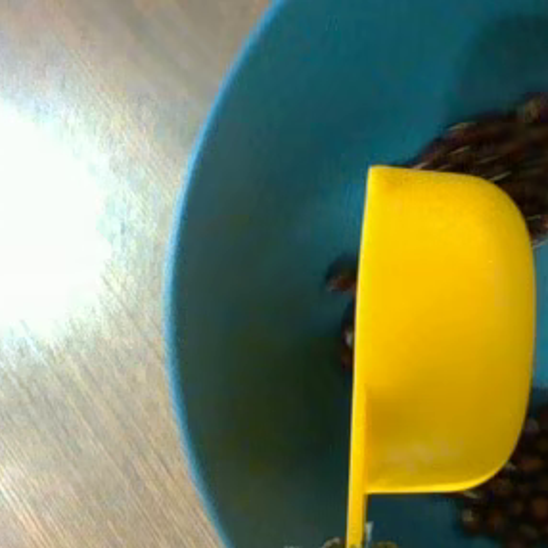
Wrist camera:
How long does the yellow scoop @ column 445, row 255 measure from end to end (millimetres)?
56mm.
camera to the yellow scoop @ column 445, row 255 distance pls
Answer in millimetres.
103mm.
